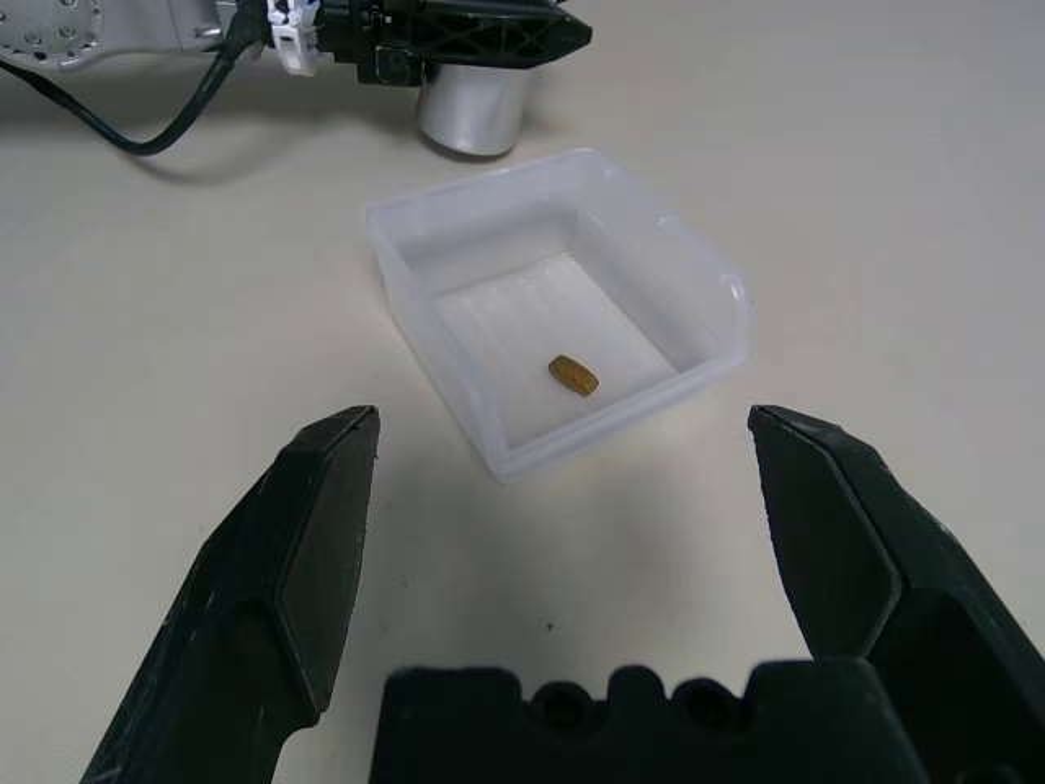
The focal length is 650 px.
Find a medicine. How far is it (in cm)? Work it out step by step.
Position in the image: (572, 374)
Endpoints: (552, 361), (595, 390)
Span in the image = sqrt((595 - 552)**2 + (390 - 361)**2) = 52 px
Physical span ~ 1.8 cm
Distance from the camera = focal length * physical span / span in the image = 650 * 1.8 / 52 = 22.5 cm
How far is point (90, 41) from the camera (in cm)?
28.1
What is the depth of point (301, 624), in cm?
7.8
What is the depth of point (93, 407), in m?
0.21
